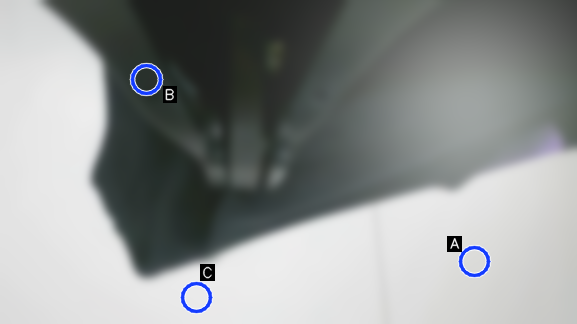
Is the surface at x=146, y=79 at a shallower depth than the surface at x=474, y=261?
Yes.
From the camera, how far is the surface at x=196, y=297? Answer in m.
Roughly 0.241 meters.
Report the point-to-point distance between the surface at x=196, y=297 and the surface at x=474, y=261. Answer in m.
Roughly 0.174 meters.
